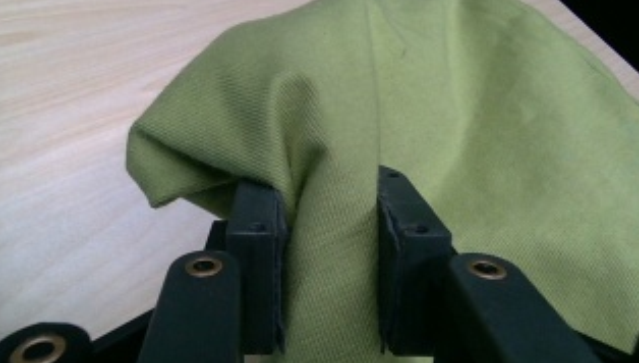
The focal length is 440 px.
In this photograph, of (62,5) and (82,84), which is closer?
(82,84)

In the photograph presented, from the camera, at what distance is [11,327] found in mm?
160

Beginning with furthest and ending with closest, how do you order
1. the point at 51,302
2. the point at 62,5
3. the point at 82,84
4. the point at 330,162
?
the point at 62,5
the point at 82,84
the point at 51,302
the point at 330,162

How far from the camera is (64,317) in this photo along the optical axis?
169mm

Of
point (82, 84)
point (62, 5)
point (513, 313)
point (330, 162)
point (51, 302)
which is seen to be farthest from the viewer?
point (62, 5)

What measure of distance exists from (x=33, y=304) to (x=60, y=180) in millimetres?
57

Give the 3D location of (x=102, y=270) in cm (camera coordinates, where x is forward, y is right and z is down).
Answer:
(18.3, -9.3, 3.8)

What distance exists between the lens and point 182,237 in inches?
7.96

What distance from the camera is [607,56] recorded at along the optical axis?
0.435 m

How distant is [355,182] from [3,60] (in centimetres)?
22.3

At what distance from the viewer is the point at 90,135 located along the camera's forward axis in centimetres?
21.1

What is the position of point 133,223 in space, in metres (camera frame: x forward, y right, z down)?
(0.197, -0.086, 0.019)

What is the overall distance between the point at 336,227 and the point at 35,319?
148 mm

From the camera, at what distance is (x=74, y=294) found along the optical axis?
17.4cm

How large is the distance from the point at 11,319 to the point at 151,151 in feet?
0.391

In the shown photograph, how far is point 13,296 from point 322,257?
152 mm

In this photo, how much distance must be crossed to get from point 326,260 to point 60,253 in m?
0.150

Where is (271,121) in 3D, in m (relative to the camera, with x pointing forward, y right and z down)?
(0.086, -0.010, -0.012)

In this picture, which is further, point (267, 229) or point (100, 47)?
point (100, 47)

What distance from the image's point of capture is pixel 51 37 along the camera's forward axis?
0.757 feet

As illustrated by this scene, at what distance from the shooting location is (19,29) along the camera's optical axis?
22.7 centimetres

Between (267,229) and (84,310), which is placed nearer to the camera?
(267,229)

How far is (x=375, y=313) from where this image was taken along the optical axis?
8.1cm
